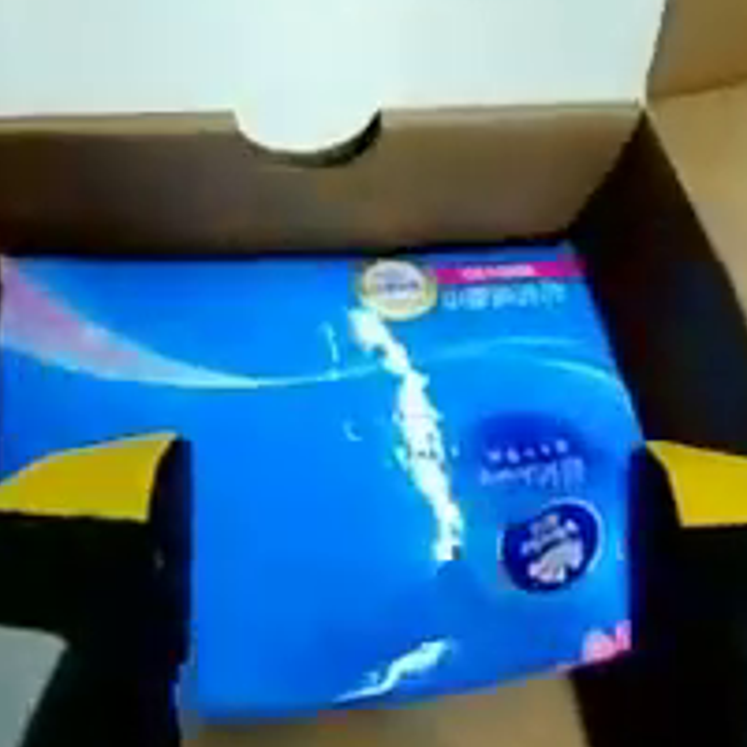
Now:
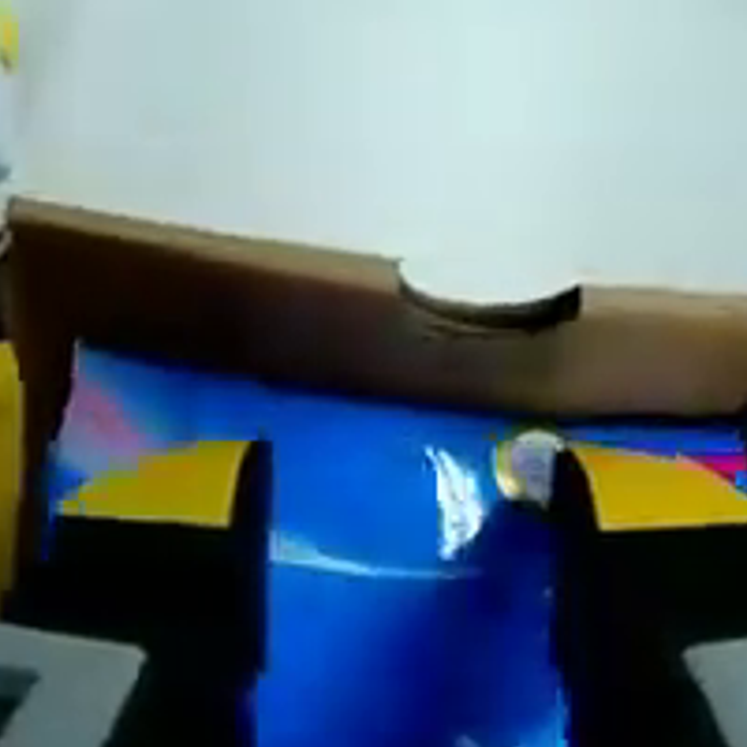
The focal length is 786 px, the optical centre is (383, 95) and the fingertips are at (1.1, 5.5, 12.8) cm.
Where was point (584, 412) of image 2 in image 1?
[432, 240]
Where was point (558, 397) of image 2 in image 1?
[401, 224]
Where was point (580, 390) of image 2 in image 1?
[415, 212]
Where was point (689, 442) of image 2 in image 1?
[528, 257]
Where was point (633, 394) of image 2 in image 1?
[460, 210]
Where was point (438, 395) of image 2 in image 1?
[303, 240]
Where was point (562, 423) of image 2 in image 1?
[414, 251]
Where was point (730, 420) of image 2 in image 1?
[562, 234]
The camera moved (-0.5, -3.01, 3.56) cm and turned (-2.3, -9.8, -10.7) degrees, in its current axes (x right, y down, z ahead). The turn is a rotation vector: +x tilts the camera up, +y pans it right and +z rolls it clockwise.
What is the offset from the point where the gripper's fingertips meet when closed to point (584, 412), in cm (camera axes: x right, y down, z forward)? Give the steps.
Same point in image 1: (432, 240)
Lens distortion: too large to triangulate
Estimated depth ≈ 14.0 cm
Right of the camera ≈ 3.9 cm
Down from the camera ≈ 6.1 cm
Offset = (right, down, depth) - fingertips = (3.9, 6.1, 14.0) - (1.1, 5.5, 12.8) = (2.8, 0.6, 1.2) cm
Is that point where the fingertips would close? maybe
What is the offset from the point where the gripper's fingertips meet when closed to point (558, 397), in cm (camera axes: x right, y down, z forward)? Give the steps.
Same point in image 1: (401, 224)
Lens distortion: too large to triangulate
Estimated depth ≈ 13.6 cm
Right of the camera ≈ 3.2 cm
Down from the camera ≈ 5.6 cm
Offset = (right, down, depth) - fingertips = (3.2, 5.6, 13.6) - (1.1, 5.5, 12.8) = (2.1, 0.1, 0.8) cm
Is that point where the fingertips would close? maybe
